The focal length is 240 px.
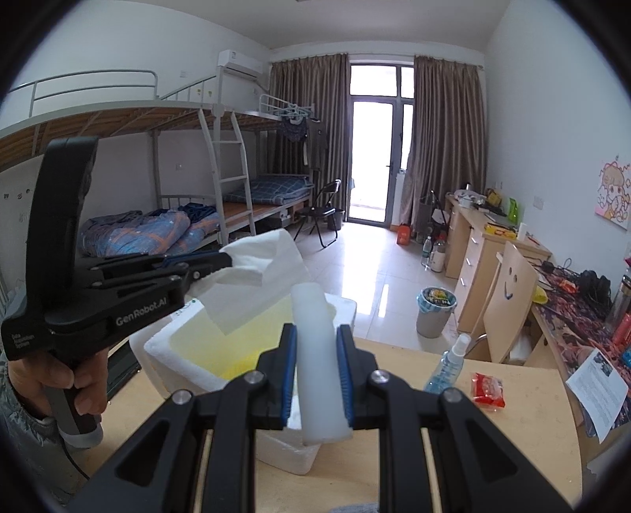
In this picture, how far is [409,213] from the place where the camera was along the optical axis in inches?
125.63

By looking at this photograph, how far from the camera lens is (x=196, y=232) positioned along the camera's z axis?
159.1cm

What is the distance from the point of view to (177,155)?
2198 mm

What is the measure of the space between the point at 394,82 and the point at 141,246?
12.197 feet

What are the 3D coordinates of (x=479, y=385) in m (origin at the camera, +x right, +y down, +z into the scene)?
(0.275, 0.196, 0.301)

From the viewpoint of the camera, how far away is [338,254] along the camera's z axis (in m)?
2.645

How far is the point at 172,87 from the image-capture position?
1.737m

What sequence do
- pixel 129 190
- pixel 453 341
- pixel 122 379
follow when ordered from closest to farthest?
pixel 122 379 → pixel 453 341 → pixel 129 190

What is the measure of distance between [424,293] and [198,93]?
313.4 cm

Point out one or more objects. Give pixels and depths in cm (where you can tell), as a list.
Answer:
- bin (436, 310): 135.6 cm
- red packet (487, 389): 28.6 cm
- wooden table (513, 434)
- white foam cylinder (318, 355): 10.4 cm
- dark phone (122, 373): 29.6 cm
- box (158, 347): 18.9 cm

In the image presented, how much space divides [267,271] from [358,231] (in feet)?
10.844

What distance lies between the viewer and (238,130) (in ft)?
5.486

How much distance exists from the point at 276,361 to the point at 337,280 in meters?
2.075

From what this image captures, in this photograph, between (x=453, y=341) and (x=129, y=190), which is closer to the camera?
(x=453, y=341)

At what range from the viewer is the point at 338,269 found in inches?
92.25

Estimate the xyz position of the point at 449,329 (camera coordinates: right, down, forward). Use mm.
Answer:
(980, 447, 1542)

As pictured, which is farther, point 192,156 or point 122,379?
point 192,156

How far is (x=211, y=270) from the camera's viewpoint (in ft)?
0.556
